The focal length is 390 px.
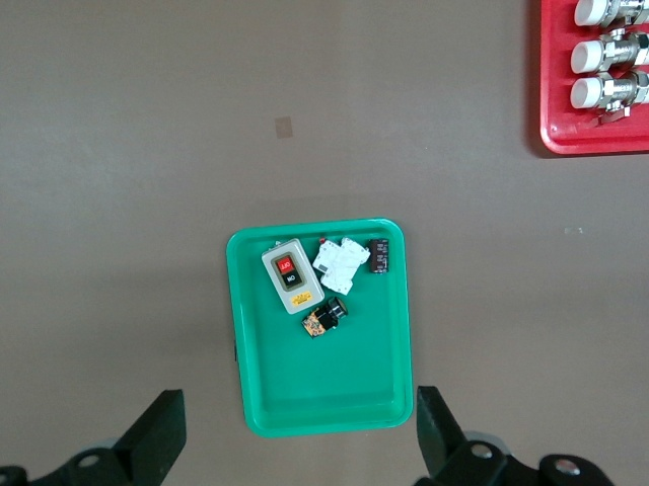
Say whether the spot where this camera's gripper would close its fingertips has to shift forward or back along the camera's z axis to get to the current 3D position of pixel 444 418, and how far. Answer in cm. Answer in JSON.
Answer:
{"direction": "back", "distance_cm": 4.2}

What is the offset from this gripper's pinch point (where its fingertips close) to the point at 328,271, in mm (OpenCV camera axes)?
(11, -26, 417)

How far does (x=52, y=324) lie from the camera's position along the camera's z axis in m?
0.62

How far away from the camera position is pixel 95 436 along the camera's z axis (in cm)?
64.5

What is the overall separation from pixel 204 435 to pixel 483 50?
0.75 m

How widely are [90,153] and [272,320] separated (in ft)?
1.22

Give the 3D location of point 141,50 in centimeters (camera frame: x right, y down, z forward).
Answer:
(-27.0, -28.7, 56.6)

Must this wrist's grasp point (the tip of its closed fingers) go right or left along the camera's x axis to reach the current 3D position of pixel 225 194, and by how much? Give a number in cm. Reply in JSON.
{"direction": "left", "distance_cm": 14.4}

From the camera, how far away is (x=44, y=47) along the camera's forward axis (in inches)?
22.17

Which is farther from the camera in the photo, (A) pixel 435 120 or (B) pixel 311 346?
(B) pixel 311 346

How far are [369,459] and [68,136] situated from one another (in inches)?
27.48

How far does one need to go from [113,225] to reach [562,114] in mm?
702

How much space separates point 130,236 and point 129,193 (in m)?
0.07

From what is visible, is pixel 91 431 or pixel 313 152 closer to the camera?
pixel 313 152

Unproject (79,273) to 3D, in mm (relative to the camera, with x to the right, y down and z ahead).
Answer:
(-387, 41, 608)

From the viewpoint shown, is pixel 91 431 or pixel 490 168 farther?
pixel 91 431

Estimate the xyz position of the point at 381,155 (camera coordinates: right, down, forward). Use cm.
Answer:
(8.1, -13.8, 59.1)

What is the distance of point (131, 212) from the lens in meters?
0.60

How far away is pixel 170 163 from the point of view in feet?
1.93

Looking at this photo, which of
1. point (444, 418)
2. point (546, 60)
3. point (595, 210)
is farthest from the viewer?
point (595, 210)

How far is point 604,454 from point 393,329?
1.408 feet

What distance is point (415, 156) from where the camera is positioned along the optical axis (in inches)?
23.29

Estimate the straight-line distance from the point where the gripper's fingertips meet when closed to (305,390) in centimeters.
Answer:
50.3

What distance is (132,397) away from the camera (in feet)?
2.09

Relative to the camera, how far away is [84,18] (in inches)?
22.00

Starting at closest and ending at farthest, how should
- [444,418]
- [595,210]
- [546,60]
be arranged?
[444,418]
[546,60]
[595,210]

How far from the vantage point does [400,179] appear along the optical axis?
59.6cm
